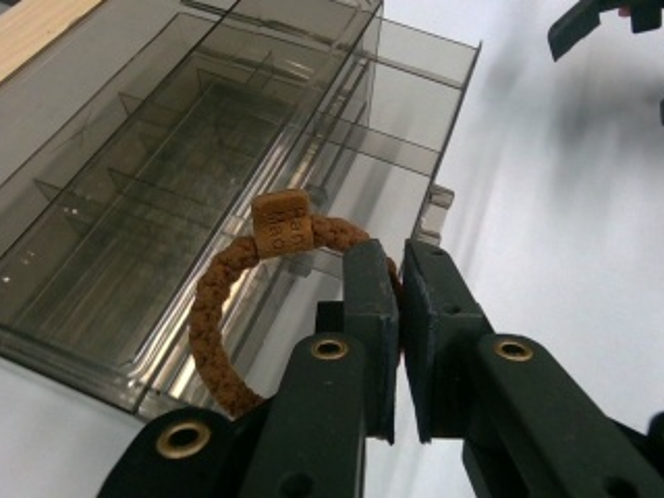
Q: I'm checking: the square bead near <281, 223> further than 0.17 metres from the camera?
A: no
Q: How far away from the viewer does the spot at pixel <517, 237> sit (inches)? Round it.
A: That's 12 inches.
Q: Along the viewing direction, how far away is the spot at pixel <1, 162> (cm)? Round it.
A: Looks like 21 centimetres.
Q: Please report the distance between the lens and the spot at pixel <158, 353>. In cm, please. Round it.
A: 14 centimetres from the camera.
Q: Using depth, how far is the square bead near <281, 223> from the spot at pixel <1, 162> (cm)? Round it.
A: Estimated: 18 centimetres.
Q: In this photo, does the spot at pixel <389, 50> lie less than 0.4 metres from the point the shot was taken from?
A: yes
